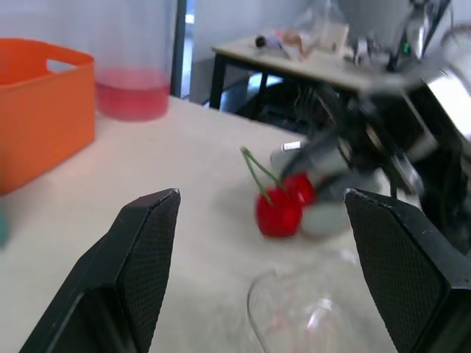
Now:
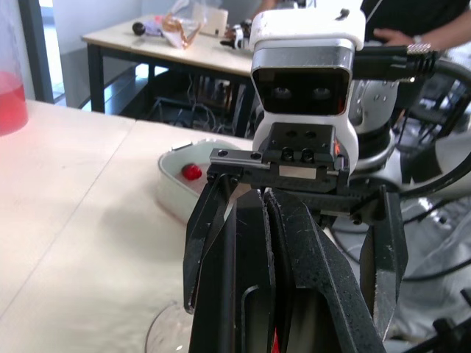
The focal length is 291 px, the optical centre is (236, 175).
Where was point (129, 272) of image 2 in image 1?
[235, 243]
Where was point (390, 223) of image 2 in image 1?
on the gripper
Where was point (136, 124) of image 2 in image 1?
[252, 123]
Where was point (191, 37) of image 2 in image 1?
[309, 52]
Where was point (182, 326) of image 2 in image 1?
[275, 298]
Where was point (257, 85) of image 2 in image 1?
moved
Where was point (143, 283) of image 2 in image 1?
[245, 255]
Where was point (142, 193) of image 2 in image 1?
[251, 182]
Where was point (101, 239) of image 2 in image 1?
[214, 212]
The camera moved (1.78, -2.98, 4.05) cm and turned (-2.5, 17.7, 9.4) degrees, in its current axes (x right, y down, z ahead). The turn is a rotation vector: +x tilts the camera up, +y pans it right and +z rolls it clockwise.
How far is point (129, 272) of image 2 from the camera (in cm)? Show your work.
Same point in image 1: (235, 243)
Lens distortion: small
Without the rotation = (235, 243) rotated by (2.5, -17.7, -9.4) degrees = (154, 239)
Disparity in y = 239 - 272 = -33 px
Pixels from centre = 239 - 175 = 64 px
Depth = (focal length × move down - pixels from centre × move ahead) / disparity = (291 × (-2.98) - 64 × 4.05) / (-33) = (-867.18 - 259.2) / (-33) = -1126.38 / (-33) = 34.1 cm
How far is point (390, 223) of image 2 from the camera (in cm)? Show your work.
Same point in image 1: it moves with the camera, so can't triangulate
Depth by eye ≈ 10.9 cm
